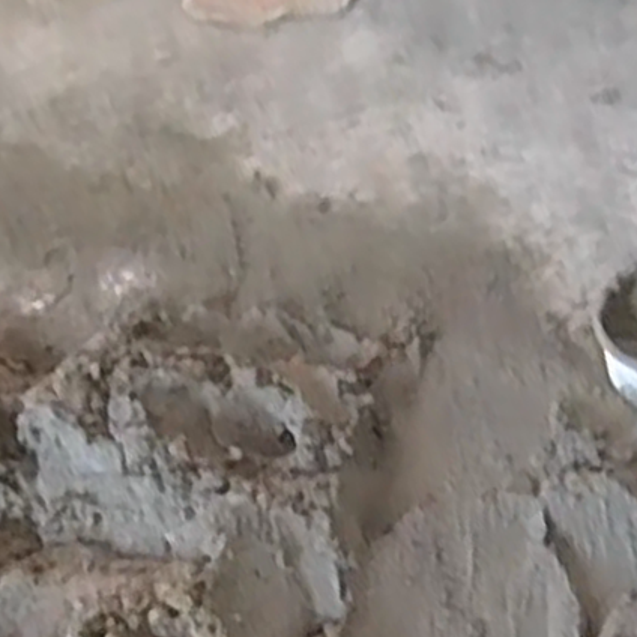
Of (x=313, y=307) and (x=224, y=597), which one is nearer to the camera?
(x=224, y=597)

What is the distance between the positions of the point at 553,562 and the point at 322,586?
341 mm

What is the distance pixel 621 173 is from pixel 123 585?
3.974ft

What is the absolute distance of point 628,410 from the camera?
1716mm

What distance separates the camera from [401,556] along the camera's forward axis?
1.569 metres

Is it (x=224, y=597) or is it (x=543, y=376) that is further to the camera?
(x=543, y=376)

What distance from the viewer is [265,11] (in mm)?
2439

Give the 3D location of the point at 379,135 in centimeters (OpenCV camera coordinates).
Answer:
(12.1, -35.1, 220.2)

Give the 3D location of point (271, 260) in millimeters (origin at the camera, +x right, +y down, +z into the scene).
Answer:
(-82, -99, 1986)

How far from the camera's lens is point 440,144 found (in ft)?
7.105

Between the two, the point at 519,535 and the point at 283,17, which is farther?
the point at 283,17

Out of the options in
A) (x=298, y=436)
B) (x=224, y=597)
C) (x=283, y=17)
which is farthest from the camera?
(x=283, y=17)

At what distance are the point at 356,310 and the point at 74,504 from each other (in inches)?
22.73

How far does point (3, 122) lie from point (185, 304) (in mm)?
606

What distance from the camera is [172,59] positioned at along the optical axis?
7.633 ft

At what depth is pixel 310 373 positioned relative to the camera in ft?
5.757

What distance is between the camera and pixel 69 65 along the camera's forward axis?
2328mm

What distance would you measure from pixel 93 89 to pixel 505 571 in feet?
4.257

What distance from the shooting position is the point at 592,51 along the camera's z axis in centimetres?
230.9

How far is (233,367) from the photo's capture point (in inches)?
69.87

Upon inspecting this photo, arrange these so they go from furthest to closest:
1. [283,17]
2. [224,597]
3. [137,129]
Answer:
[283,17] → [137,129] → [224,597]

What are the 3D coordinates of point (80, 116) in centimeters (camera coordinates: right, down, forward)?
(-45.6, -38.3, 223.1)

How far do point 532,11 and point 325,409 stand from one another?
113.4cm
